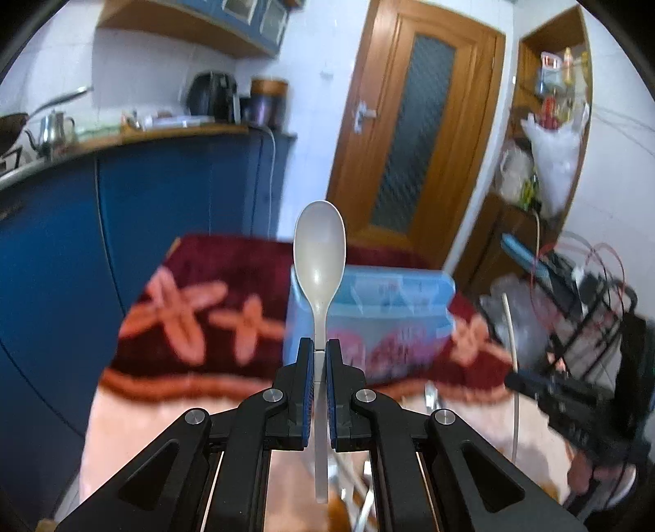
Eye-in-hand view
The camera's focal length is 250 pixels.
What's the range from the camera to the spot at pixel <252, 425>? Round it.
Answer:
6 cm.
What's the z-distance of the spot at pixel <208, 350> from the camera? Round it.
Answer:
It's about 25 cm away.
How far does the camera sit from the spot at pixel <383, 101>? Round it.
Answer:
Approximately 110 cm.
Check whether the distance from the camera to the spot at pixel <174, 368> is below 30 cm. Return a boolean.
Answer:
true
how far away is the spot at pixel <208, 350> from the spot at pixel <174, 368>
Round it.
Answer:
Around 4 cm, point to point.
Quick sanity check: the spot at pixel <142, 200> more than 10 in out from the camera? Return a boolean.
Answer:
true
